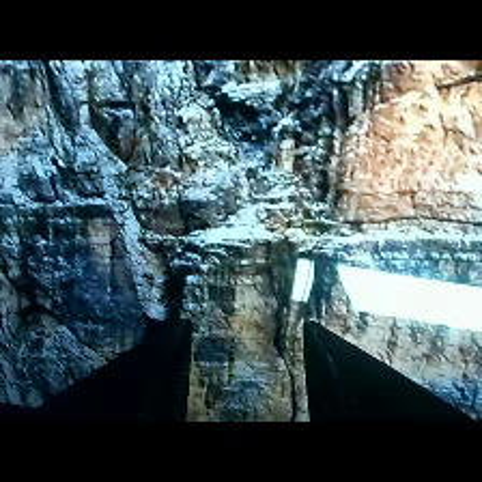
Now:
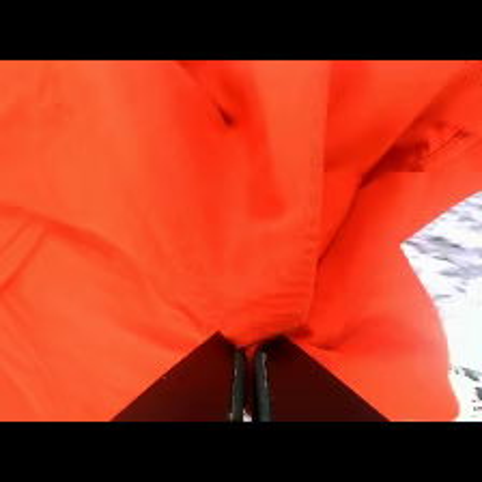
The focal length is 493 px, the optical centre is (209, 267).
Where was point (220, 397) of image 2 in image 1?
on the gripper
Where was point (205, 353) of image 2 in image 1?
on the gripper
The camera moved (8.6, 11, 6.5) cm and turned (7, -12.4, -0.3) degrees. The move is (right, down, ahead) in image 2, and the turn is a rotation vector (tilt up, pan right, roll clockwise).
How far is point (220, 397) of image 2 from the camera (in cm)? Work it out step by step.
Same point in image 1: it moves with the camera, so can't triangulate
Estimated depth ≈ 11.7 cm
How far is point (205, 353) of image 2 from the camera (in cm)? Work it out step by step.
Same point in image 1: it moves with the camera, so can't triangulate
Estimated depth ≈ 13.9 cm
